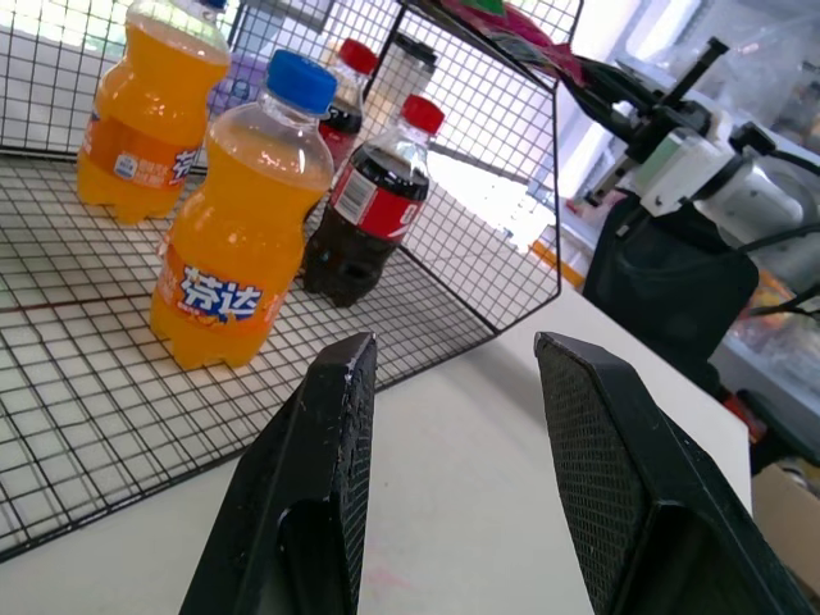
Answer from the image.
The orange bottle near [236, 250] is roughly 5.3 cm across.
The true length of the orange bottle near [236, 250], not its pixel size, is 15.8 cm.
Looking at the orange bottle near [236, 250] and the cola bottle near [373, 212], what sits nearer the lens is the orange bottle.
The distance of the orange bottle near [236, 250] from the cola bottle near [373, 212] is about 12.6 cm.
